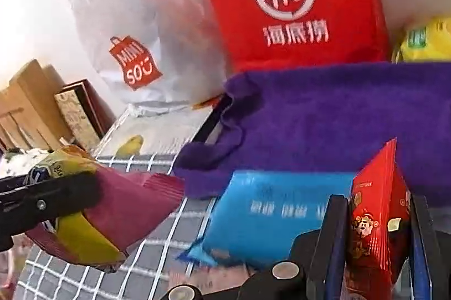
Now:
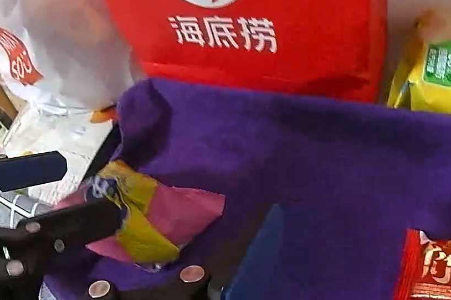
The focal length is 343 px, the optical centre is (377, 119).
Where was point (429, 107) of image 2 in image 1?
[414, 60]
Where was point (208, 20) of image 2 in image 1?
[288, 26]
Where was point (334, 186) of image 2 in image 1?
[367, 105]
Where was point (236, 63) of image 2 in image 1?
[304, 51]
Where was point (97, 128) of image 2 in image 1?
[200, 111]
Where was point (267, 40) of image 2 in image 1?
[323, 34]
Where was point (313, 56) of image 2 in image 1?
[348, 38]
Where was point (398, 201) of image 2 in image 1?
[403, 106]
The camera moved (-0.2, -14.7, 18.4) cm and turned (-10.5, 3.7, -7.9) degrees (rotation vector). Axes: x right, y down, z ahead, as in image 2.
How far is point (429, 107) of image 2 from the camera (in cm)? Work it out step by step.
Match in image 1: (414, 60)
Lens distortion: small
With the camera's turn undone = (414, 60) rotated by (10.5, -3.7, 7.9) degrees = (406, -2)
Parallax in y = -2 - 107 = -109 px
Pixels from centre = -2 - 119 = -121 px
Depth = (focal length * move down - pixels from centre * move ahead) / parallax = (343 * (-14.7) - (-121) * 18.4) / (-109) = (-5042.1 - (-2226.4)) / (-109) = -2815.7 / (-109) = 25.8 cm
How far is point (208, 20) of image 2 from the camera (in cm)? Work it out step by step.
Match in image 1: (288, 26)
Lens distortion: too large to triangulate
Depth by eye ≈ 21.5 cm
